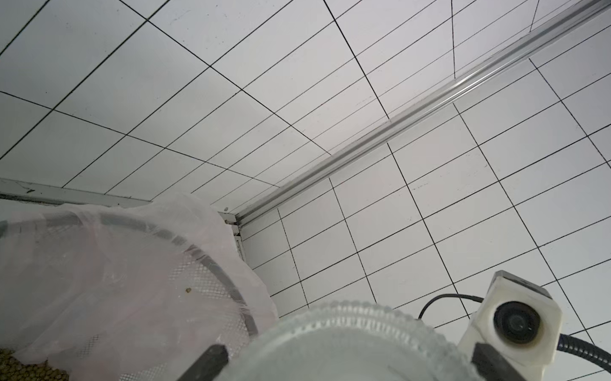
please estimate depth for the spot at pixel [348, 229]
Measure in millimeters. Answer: Around 655 millimeters
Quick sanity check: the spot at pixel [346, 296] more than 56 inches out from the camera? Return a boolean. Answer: False
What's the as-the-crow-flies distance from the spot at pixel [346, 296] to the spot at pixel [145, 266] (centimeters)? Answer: Around 47.7 centimeters
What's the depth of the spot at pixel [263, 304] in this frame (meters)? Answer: Around 0.277 meters
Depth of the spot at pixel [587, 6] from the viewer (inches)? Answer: Around 19.0 inches
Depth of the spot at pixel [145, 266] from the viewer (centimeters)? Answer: Around 23.8 centimeters
